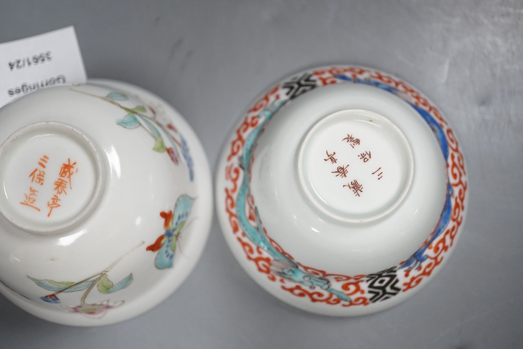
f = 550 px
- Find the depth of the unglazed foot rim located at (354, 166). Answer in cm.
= 23.4
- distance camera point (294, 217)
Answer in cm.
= 23.1
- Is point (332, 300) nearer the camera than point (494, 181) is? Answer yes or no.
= yes
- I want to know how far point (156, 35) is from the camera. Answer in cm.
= 33.3
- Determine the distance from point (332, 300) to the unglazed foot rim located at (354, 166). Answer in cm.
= 7.4
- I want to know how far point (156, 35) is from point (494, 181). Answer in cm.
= 21.9
